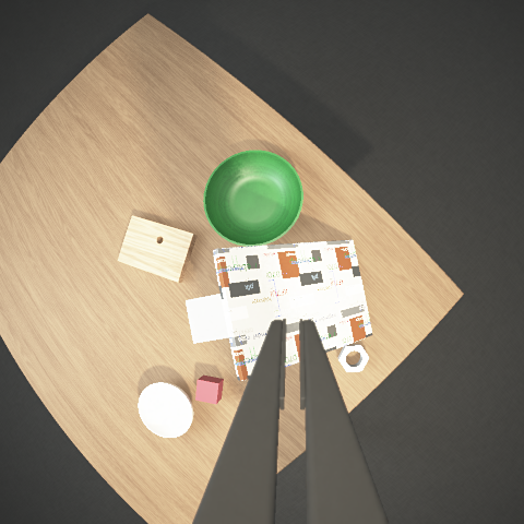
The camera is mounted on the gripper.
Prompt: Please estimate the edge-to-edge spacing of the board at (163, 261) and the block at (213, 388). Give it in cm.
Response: 15

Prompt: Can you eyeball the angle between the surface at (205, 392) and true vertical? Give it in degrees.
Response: 90

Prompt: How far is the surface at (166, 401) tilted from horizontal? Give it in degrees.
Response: 0

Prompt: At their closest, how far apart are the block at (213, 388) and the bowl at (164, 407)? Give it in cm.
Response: 1

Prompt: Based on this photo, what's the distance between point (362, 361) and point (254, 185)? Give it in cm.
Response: 31

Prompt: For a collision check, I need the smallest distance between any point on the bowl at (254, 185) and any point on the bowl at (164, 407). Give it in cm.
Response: 23

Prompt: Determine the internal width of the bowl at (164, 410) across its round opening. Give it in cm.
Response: 9

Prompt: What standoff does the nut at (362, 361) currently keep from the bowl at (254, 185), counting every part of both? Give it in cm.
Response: 18

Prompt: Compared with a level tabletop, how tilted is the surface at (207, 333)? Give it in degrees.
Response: 0

